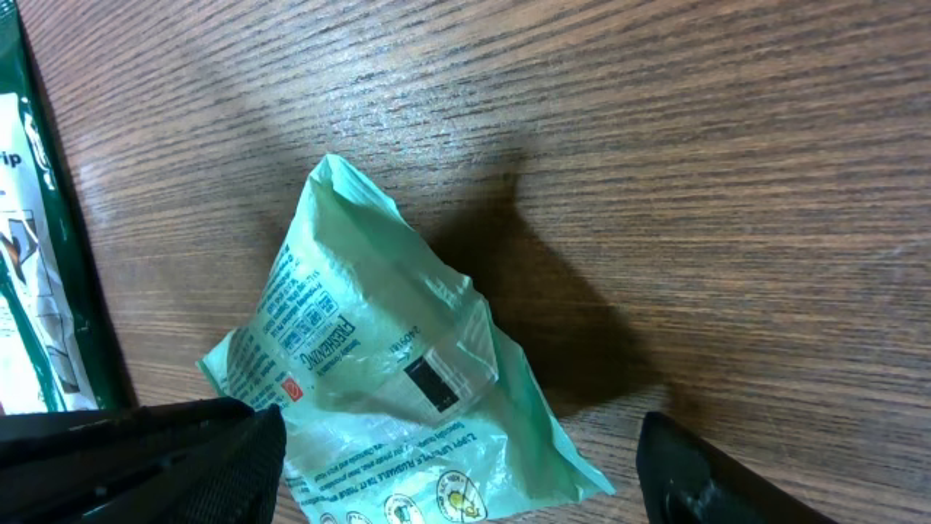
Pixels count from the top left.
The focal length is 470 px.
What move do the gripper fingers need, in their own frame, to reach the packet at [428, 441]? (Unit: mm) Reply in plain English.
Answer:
Should be 6 millimeters left, 1 millimeter down and 1 millimeter back.
